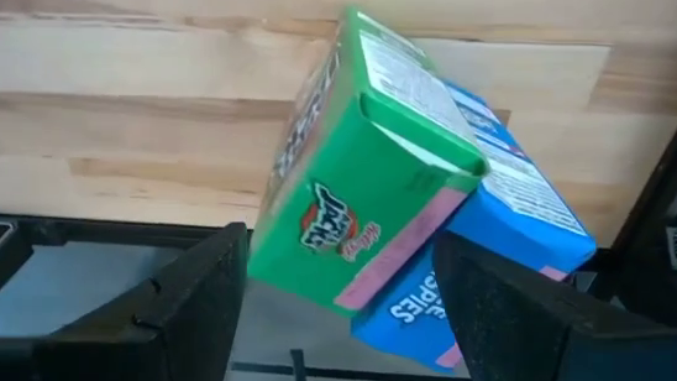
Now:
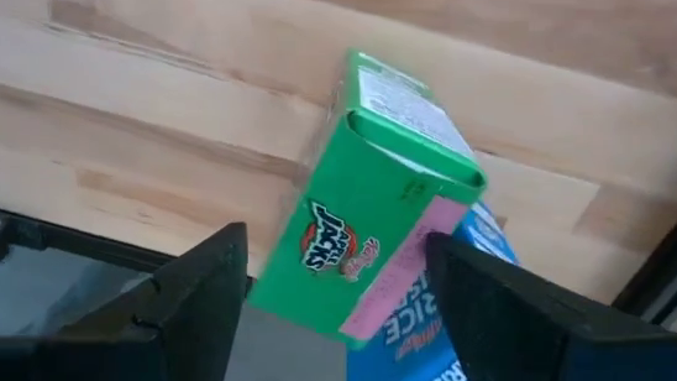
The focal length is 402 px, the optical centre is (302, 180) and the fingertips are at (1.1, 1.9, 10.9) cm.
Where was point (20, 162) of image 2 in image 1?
[14, 164]
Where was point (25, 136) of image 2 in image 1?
[10, 138]
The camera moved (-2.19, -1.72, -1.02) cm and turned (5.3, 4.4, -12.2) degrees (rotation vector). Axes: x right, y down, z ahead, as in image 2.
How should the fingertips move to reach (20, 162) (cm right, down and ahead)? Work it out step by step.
Same point in image 1: (14, 164)
Lens distortion: small
Without the rotation = (14, 164) rotated by (-5.3, -4.4, 12.2) degrees = (-26, 134)
Disparity in x = -26 - 20 = -46 px
Pixels from centre = -26 - 302 = -328 px
Depth = (focal length * move right - pixels from centre * move ahead) / disparity = (402 * (-2.19) - (-328) * (-1.02)) / (-46) = (-880.38 - 334.56) / (-46) = -1214.94 / (-46) = 26.4 cm
Right of the camera: about -18.8 cm
Down from the camera: about -1.2 cm
Offset = (right, down, depth) - fingertips = (-18.8, -1.2, 26.4) - (1.1, 1.9, 10.9) = (-19.9, -3.1, 15.5) cm
Between the fingers? no
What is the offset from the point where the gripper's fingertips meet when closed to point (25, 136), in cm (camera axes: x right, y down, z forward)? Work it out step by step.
Same point in image 1: (10, 138)
Lens distortion: small
Without the rotation = (10, 138) rotated by (-5.3, -4.4, 12.2) degrees = (-23, 107)
Disparity in x = -23 - 25 = -48 px
Pixels from centre = -23 - 302 = -325 px
Depth = (focal length * move right - pixels from centre * move ahead) / disparity = (402 * (-2.19) - (-325) * (-1.02)) / (-48) = (-880.38 - 331.5) / (-48) = -1211.88 / (-48) = 25.2 cm
Right of the camera: about -17.6 cm
Down from the camera: about -2.8 cm
Offset = (right, down, depth) - fingertips = (-17.6, -2.8, 25.2) - (1.1, 1.9, 10.9) = (-18.7, -4.7, 14.3) cm
Between the fingers? no
